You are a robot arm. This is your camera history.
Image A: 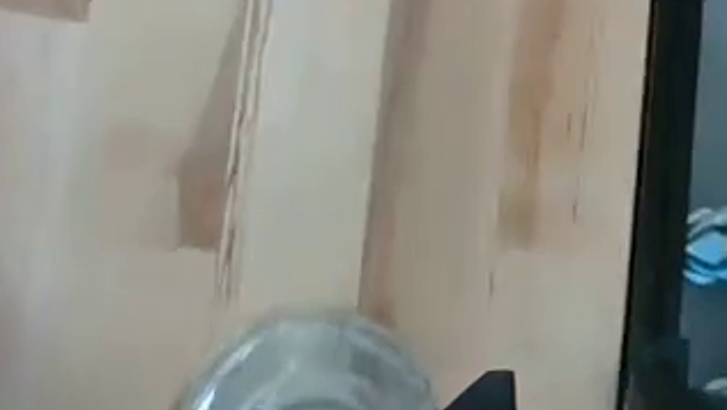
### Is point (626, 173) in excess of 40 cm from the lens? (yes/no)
no

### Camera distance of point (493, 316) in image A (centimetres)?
24.9 cm

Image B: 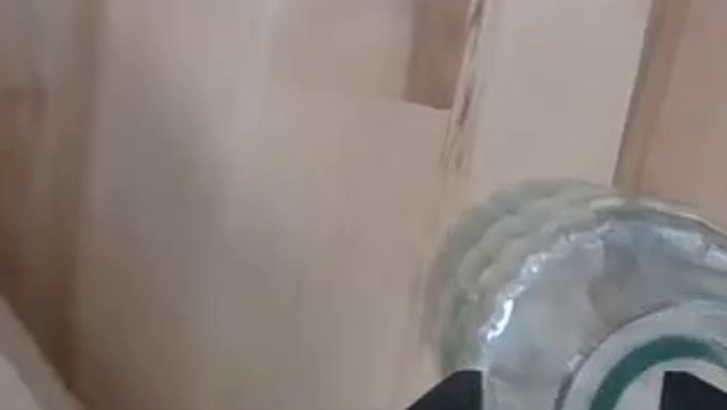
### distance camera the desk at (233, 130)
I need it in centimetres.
18.8 cm

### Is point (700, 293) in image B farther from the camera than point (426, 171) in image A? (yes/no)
no

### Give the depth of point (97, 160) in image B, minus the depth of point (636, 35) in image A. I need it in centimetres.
-7.7 cm

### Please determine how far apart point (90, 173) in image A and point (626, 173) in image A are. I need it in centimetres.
17.5 cm

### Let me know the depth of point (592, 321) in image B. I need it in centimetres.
10.2 cm

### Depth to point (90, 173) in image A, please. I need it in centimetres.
24.2 cm

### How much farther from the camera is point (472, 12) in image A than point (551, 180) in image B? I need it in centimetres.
7.5 cm

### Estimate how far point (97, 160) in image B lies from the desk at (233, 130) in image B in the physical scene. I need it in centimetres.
3.2 cm

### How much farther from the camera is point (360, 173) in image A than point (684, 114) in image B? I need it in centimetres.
6.7 cm

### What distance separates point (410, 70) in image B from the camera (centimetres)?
18.6 cm

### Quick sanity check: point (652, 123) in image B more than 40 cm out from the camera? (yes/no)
no

